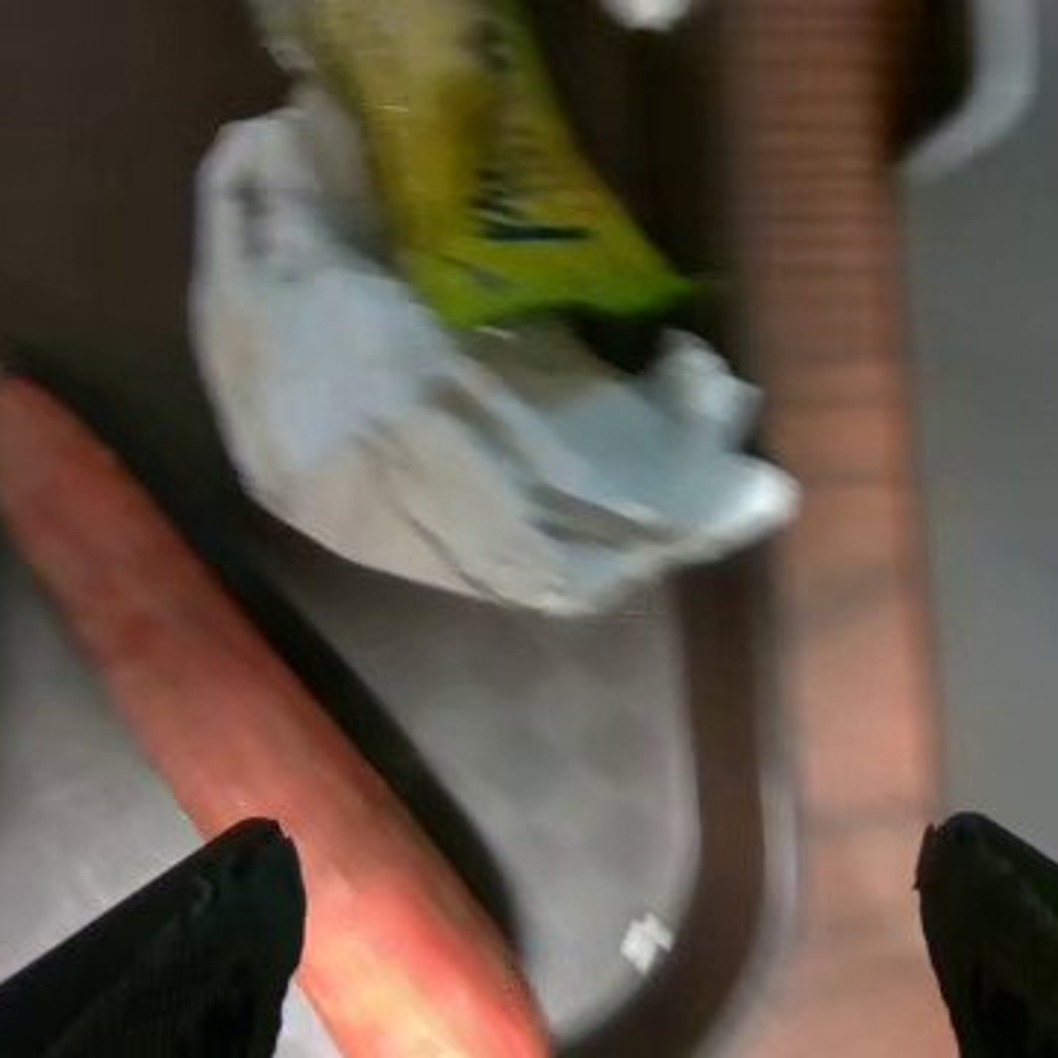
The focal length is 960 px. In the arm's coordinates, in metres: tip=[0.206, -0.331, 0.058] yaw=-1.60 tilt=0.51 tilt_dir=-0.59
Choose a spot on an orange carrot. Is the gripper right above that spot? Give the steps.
Orange carrot: at (409, 974)
Spot straight below the gripper: (484, 721)
Offset right in the picture ≈ -0.014 m
Offset up in the picture ≈ -0.028 m
Picture right, in the arm's axes = (cos(yaw), sin(yaw)) = (cos(-1.60), sin(-1.60)) = (-0.029, -1.000)
Picture up, in the arm's axes = (-sin(yaw), cos(yaw)) = (1.000, -0.029)
Move = offset right × picture right + offset up × picture up = -0.014 × (-0.029, -1.000) + (-0.028) × (1.000, -0.029) = (-0.028, 0.015) m
Goal = tip + move = (0.206, -0.331) + (-0.028, 0.015) = (0.178, -0.316) m
Distance to move = √((-0.028)² + 0.015²) = 0.032 m
Lined up (within 0.02 m)? 0.032 ≥ 0.02, so no
